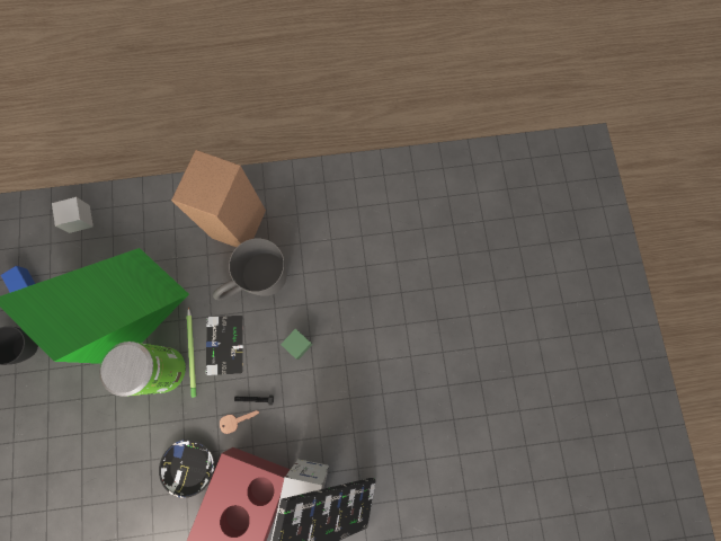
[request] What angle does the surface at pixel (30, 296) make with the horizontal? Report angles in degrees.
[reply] ~49 deg
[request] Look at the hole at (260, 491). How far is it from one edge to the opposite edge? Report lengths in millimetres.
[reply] ~35 millimeters
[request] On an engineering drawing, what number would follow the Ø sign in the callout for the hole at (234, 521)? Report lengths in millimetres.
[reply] ~38 millimeters
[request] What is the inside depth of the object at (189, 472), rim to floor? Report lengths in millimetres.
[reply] ~11 millimeters
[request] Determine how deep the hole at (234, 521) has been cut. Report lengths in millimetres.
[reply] ~31 millimeters
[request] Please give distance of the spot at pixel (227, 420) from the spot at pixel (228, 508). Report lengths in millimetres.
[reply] ~114 millimeters
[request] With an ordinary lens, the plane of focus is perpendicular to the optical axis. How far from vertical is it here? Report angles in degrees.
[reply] ~78 deg
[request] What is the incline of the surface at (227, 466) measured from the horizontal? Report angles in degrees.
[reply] ~0 deg
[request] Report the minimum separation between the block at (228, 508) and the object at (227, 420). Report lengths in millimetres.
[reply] ~20 millimeters
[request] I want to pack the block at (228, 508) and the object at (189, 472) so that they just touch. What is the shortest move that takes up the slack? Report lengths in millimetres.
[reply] ~9 millimeters
